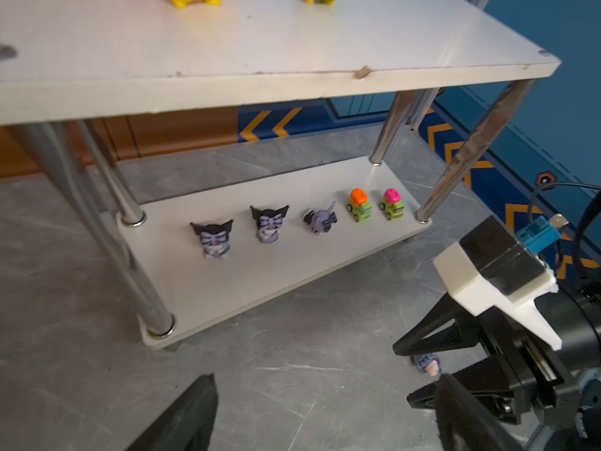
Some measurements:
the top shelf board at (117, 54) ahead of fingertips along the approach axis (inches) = 3.3
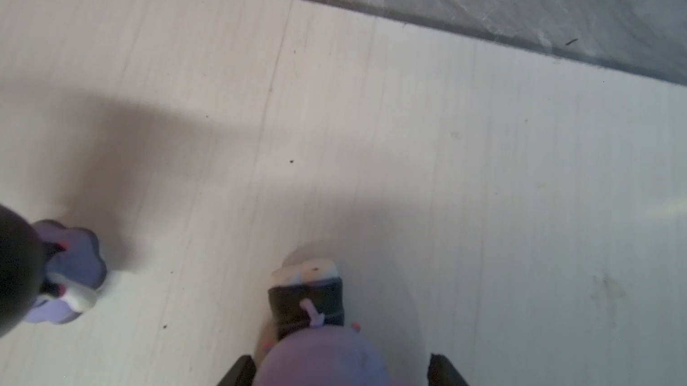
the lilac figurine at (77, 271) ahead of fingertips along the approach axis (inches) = 0.2
